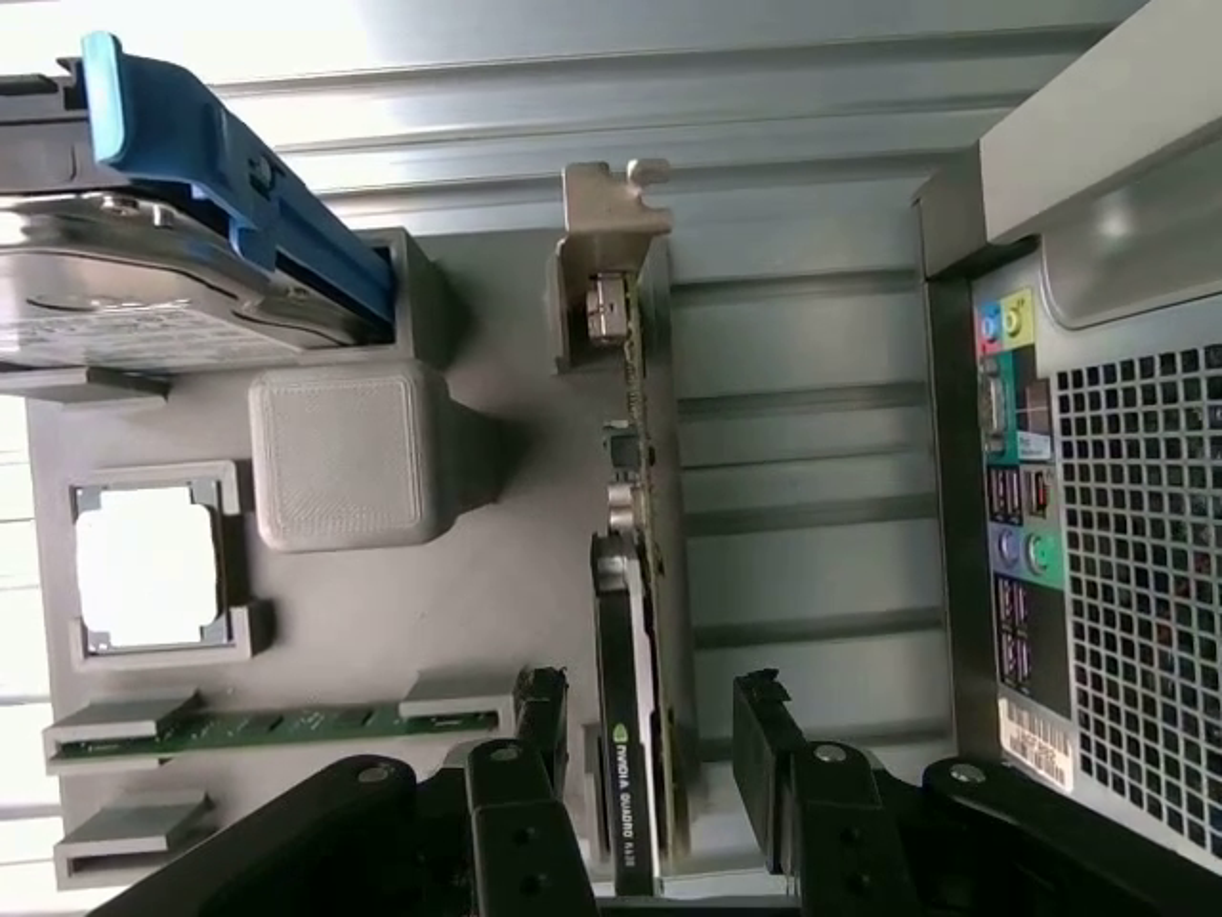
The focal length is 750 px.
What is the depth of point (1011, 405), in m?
0.226
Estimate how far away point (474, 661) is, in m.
0.255
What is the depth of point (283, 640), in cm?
25.3
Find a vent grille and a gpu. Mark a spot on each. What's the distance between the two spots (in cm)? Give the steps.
Vent grille: at (1146, 575), depth ≈ 18.0 cm
Gpu: at (631, 480), depth ≈ 18.4 cm
Difference in the image plane ≈ 12.7 cm
Depth difference = 18.4 - 18.0 = 0.4 cm
Straight-line distance = √(difference in the image plane² + depth difference²) = √(12.7² + 0.4²) = 12.7 cm
